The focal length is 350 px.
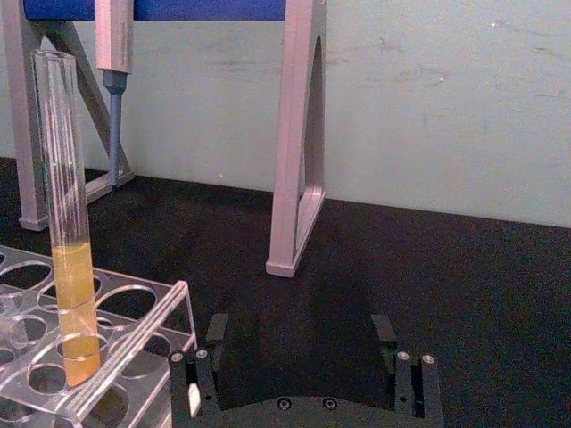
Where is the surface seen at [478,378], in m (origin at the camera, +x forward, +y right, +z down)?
(0.222, 0.125, 0.105)

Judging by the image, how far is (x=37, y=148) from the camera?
360mm

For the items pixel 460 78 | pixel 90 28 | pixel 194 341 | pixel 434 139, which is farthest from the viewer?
pixel 90 28

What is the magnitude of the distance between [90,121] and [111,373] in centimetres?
48.1

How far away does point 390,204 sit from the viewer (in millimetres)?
446

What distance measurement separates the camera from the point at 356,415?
9.8 cm

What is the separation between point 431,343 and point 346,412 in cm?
17.5

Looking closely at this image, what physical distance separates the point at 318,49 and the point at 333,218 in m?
0.183

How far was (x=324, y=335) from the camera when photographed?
0.254 meters

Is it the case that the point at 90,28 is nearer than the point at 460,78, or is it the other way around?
the point at 460,78

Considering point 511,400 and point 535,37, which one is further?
point 535,37

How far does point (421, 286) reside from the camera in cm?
30.2

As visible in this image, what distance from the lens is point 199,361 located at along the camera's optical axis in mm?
134

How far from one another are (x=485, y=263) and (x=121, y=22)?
1.268 ft

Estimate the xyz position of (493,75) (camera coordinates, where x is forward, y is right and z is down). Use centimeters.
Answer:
(35.6, 21.5, -14.2)

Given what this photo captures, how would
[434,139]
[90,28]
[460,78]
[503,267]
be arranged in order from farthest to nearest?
[90,28] → [434,139] → [460,78] → [503,267]

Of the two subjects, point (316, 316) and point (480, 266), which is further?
point (480, 266)

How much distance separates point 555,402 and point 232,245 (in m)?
0.272

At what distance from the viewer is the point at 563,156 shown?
1.219 ft

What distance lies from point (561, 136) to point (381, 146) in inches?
7.19

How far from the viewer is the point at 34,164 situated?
359 mm

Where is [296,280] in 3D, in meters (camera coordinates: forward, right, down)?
(0.309, 0.012, 0.058)

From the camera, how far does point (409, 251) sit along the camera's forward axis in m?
0.351
